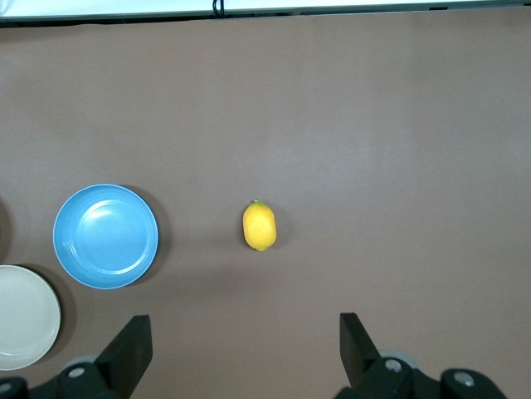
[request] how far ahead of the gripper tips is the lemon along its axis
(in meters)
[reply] Approx. 0.398 metres.
